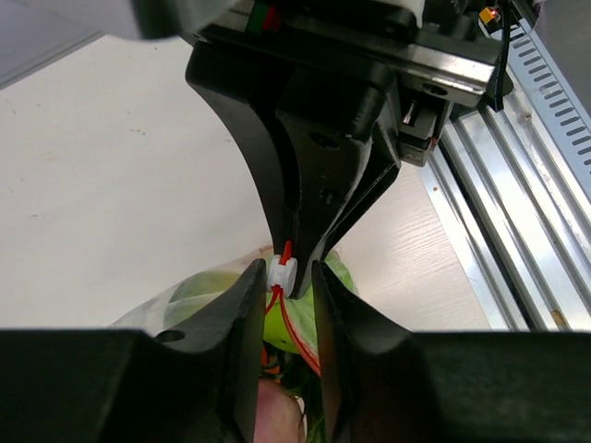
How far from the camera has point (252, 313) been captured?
9.8 cm

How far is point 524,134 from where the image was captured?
14.48 inches

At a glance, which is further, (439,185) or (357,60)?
(439,185)

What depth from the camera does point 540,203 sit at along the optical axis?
0.356 m

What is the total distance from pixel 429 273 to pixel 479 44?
1.047ft

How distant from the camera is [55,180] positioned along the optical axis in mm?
488

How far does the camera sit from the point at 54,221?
0.477 m

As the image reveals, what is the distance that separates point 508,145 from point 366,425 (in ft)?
1.286

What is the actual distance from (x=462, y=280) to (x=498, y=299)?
37 millimetres

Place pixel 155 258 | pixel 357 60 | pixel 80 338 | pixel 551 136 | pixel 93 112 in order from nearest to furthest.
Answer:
pixel 80 338 → pixel 357 60 → pixel 551 136 → pixel 155 258 → pixel 93 112

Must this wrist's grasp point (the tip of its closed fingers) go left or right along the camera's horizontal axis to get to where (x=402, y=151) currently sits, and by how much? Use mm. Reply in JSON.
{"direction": "right", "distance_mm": 42}

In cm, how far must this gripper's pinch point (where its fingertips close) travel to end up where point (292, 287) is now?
0.9

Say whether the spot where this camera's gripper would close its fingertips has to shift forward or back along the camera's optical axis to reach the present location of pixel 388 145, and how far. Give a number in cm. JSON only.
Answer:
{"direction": "back", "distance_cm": 3.5}

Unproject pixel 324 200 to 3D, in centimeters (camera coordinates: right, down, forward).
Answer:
(0.9, -0.8, 12.0)

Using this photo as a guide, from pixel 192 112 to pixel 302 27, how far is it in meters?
0.411

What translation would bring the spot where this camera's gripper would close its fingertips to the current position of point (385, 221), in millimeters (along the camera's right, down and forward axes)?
(97, -23, 237)

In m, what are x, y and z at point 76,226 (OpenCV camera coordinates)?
(-0.289, 0.002, 0.468)

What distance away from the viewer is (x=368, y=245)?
385 millimetres

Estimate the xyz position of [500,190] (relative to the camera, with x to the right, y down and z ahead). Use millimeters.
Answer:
(208, -35, 366)

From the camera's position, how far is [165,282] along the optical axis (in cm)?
42.6

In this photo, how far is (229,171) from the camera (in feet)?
1.426

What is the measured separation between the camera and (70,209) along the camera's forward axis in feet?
1.558

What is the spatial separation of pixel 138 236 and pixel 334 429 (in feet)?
1.365

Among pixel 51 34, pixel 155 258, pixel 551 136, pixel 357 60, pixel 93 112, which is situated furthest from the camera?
pixel 51 34

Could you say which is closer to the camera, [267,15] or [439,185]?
[267,15]

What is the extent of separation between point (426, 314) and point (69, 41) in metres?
0.630

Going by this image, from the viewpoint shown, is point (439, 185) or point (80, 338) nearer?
point (80, 338)
